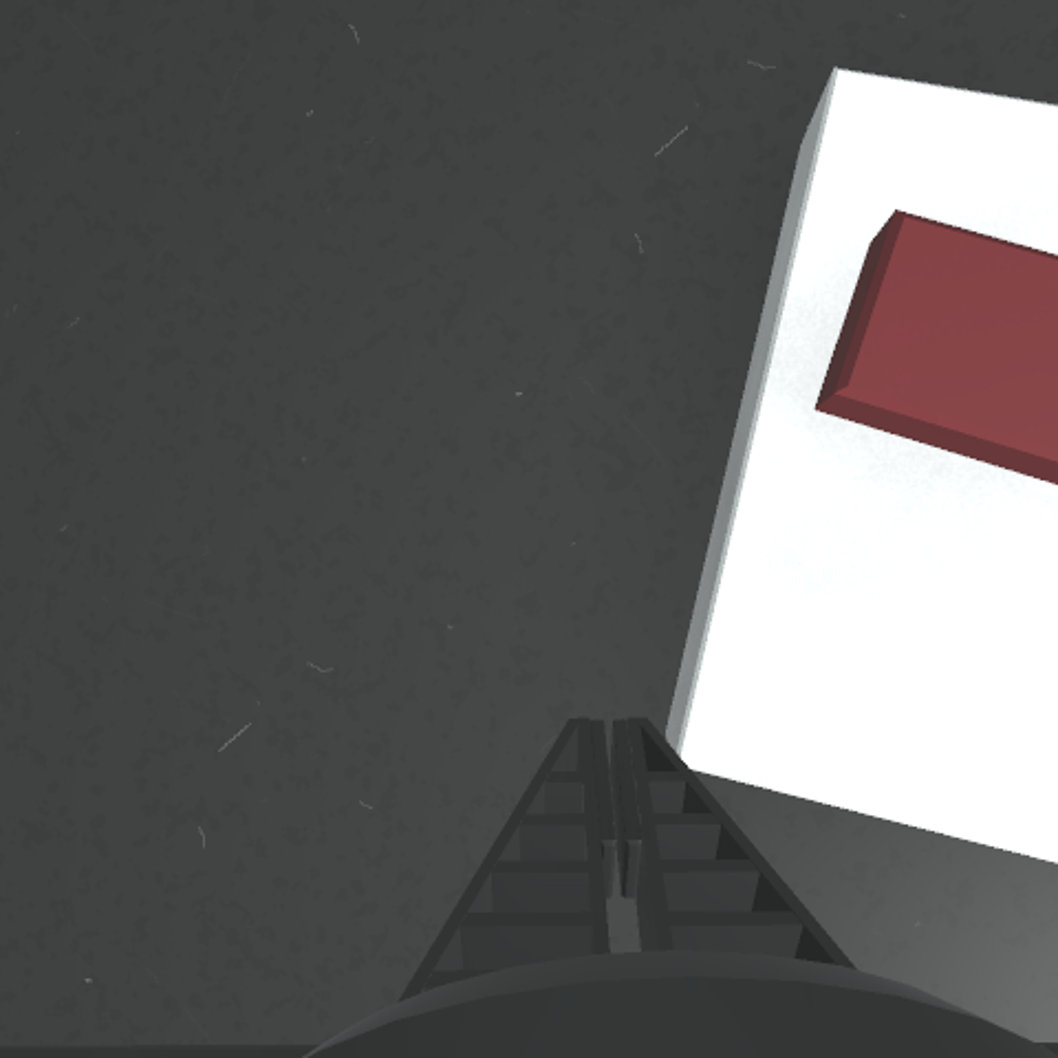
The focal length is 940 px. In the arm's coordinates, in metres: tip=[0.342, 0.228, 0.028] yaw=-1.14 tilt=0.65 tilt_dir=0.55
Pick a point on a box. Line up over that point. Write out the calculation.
Box: pixel (951, 567)
Spot straight below the gripper: (612, 675)
Error right in the image ~ 0.061 m
Error up in the image ~ 0.023 m
Image right, in the arm's axes = (cos(yaw), sin(yaw)) = (cos(-1.14), sin(-1.14)) = (0.418, -0.909)
Image up, in the arm's axes = (-sin(yaw), cos(yaw)) = (0.909, 0.418)
Move = error right * image right + error up * image up = 0.061 * (0.418, -0.909) + 0.023 * (0.909, 0.418) = (0.046, -0.046) m
New position = tip + move = (0.342, 0.228) + (0.046, -0.046) = (0.388, 0.182) m
Length of the move = sqrt(0.046**2 + (-0.046)**2) = 0.065 m
Lined up before moving (within 0.02 m)? 0.065 >= 0.02, so no
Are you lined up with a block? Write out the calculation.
Block: pixel (1037, 366)
Spot straight below the gripper: (612, 675)
Error right in the image ~ 0.068 m
Error up in the image ~ 0.055 m
Image right, in the arm's axes = (cos(yaw), sin(yaw)) = (cos(-1.14), sin(-1.14)) = (0.418, -0.909)
Image up, in the arm's axes = (-sin(yaw), cos(yaw)) = (0.909, 0.418)
Move = error right * image right + error up * image up = 0.068 * (0.418, -0.909) + 0.055 * (0.909, 0.418) = (0.078, -0.039) m
New position = tip + move = (0.342, 0.228) + (0.078, -0.039) = (0.420, 0.189) m
Length of the move = sqrt(0.078**2 + (-0.039)**2) = 0.087 m
Lined up (within 0.02 m)? 0.087 >= 0.02, so no
